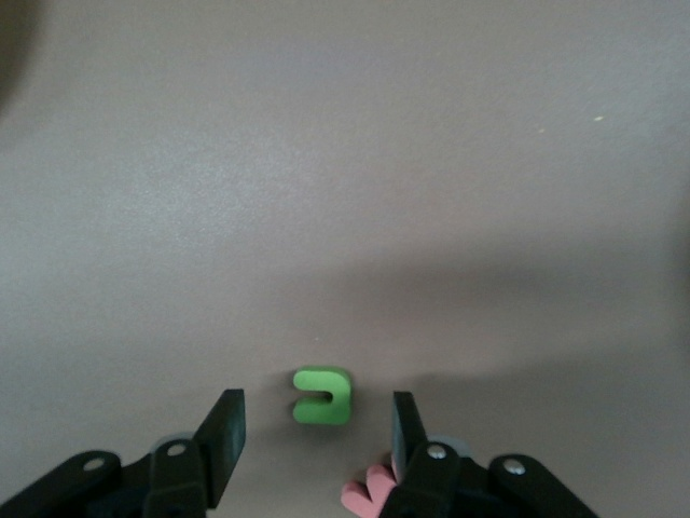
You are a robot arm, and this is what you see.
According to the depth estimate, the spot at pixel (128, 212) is 184 mm from the camera.
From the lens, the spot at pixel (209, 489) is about 120 mm away.
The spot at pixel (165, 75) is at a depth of 180 mm.
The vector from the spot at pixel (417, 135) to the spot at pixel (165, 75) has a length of 112 mm.
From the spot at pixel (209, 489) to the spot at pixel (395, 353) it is 91 mm.
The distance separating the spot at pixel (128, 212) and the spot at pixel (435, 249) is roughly 136 mm.
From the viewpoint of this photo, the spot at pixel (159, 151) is 182 mm away.
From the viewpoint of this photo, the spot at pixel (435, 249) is 178 mm away.
